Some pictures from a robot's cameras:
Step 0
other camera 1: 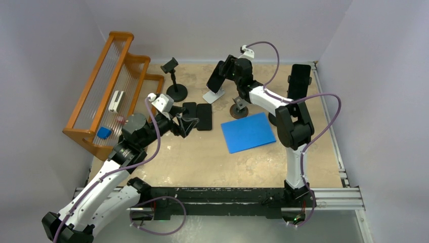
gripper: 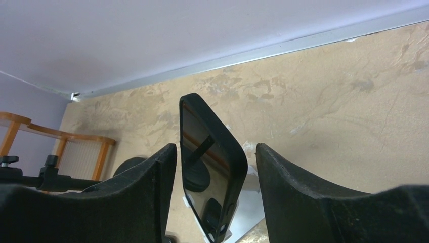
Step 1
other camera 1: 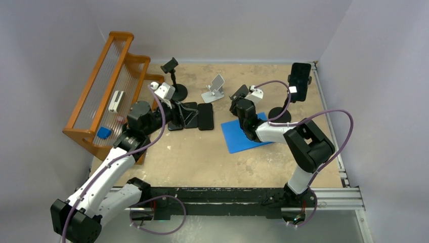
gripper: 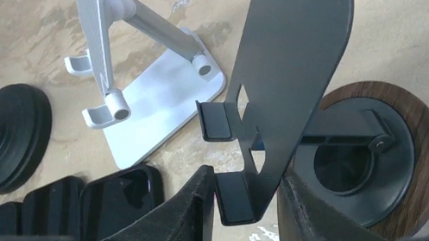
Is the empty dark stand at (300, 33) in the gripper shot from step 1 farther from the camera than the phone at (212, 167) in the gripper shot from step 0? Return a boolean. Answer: false
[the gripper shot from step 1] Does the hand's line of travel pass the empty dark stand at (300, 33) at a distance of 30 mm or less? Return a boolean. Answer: false
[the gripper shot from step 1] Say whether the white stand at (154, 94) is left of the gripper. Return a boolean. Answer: true
